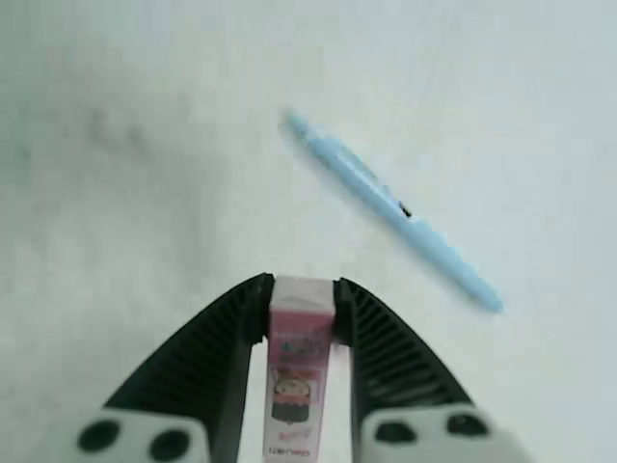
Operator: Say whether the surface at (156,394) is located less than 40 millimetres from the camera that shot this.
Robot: no
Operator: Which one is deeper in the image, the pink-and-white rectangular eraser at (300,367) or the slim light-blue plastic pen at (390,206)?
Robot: the slim light-blue plastic pen
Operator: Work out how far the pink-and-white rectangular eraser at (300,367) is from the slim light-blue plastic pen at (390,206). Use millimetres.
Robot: 120 millimetres
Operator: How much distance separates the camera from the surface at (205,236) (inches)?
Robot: 8.2 inches
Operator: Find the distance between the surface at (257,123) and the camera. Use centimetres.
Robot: 21.0 centimetres
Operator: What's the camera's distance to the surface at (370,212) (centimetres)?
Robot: 22.2 centimetres
